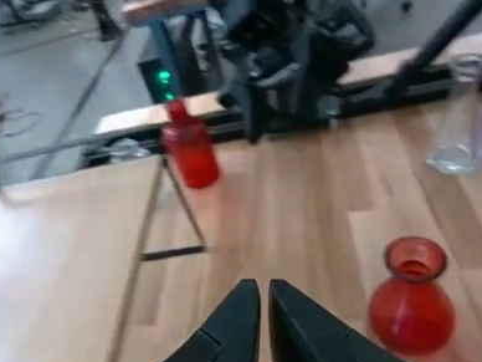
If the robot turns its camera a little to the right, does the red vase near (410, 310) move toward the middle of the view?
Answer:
yes
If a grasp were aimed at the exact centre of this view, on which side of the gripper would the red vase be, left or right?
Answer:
right
